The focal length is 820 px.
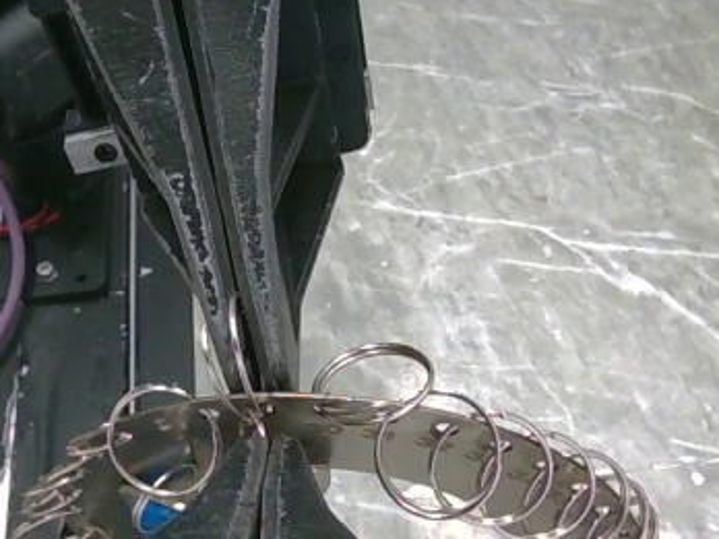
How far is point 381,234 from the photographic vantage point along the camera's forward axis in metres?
0.51

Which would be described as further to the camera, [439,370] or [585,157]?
[585,157]

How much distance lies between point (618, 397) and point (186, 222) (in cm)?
34.9

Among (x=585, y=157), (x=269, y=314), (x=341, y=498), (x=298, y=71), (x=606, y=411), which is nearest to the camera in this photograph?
(x=269, y=314)

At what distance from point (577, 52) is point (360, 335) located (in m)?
0.29

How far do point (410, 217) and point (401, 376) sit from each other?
0.12 m

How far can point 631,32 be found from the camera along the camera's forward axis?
628 mm

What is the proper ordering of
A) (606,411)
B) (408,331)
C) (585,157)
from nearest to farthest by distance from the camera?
(606,411), (408,331), (585,157)

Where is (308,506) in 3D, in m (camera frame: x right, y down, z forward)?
(-0.007, 0.031, 0.103)

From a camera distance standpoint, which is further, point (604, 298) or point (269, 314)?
point (604, 298)

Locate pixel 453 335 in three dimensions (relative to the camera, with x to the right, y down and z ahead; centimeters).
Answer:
(5.3, 3.9, 46.9)

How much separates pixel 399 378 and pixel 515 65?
27.4cm

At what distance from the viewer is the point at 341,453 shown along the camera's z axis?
15.2 cm

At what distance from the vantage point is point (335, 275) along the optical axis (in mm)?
495

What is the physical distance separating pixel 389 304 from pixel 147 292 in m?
0.15

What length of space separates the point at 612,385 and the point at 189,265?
0.35 meters

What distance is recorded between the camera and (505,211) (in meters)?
0.52

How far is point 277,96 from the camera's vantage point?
18.4cm

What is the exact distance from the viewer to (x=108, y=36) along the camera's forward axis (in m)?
0.15

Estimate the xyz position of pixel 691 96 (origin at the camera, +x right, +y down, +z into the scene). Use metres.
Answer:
(0.226, -0.117, 0.586)

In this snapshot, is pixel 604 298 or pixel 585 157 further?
pixel 585 157

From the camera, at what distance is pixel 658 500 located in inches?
16.10

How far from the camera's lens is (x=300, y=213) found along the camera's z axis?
19.0cm
